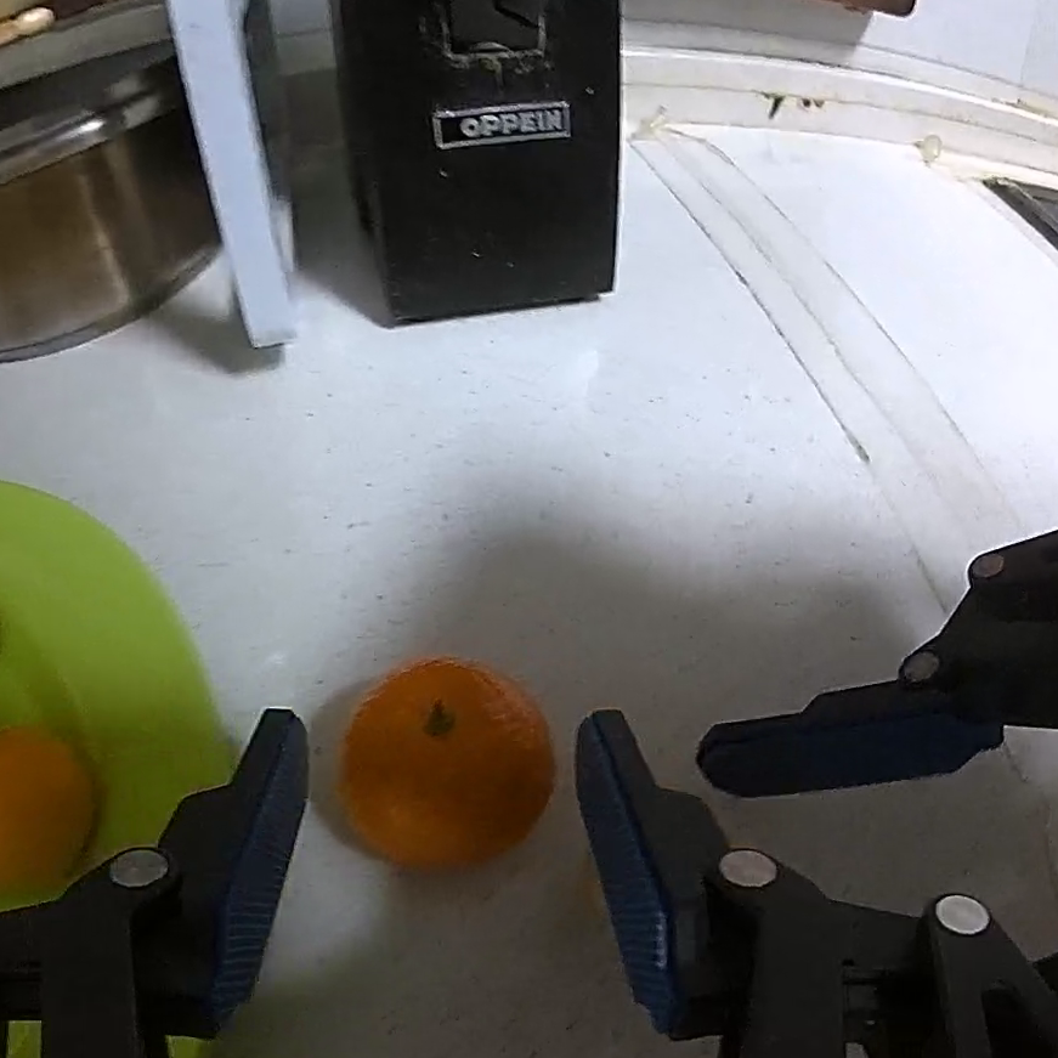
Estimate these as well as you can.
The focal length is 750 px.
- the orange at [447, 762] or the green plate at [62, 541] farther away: the green plate
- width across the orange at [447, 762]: 4 cm
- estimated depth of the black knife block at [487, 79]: 19 cm
